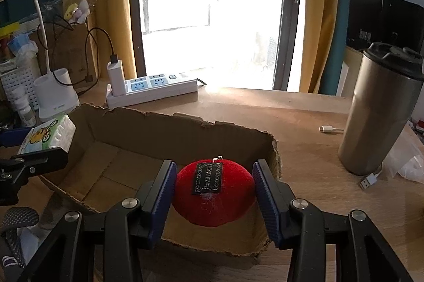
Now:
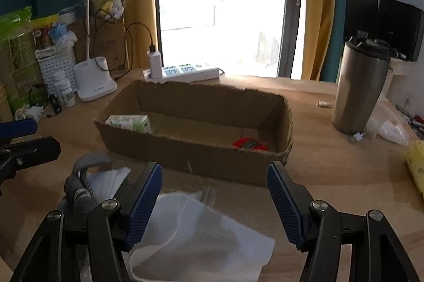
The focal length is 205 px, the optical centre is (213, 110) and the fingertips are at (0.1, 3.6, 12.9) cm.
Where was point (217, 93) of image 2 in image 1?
[179, 127]
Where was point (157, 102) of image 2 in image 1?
[109, 133]
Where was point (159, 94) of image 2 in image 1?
[110, 123]
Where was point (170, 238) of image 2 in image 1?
out of view
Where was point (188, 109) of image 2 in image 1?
[144, 145]
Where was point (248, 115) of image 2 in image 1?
[223, 154]
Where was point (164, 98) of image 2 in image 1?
[116, 128]
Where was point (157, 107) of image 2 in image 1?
[109, 139]
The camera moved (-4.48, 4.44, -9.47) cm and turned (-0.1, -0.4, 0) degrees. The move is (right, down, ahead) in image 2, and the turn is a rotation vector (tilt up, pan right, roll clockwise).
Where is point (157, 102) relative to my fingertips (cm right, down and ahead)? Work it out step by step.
Match in image 1: (109, 133)
Lens distortion: too large to triangulate
Estimated depth ≈ 35.4 cm
Right of the camera ≈ -9.9 cm
Down from the camera ≈ -1.4 cm
Offset = (right, down, depth) - fingertips = (-9.9, -1.4, 35.4) - (0.1, 3.6, 12.9) = (-10.0, -5.0, 22.5) cm
Is that point where the fingertips would close? no
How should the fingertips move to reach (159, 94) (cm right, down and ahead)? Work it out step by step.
Match in image 1: (110, 123)
Lens distortion: too large to triangulate
Estimated depth ≈ 34.4 cm
Right of the camera ≈ -9.3 cm
Down from the camera ≈ -2.8 cm
Offset = (right, down, depth) - fingertips = (-9.3, -2.8, 34.4) - (0.1, 3.6, 12.9) = (-9.4, -6.4, 21.5) cm
Is that point where the fingertips would close? no
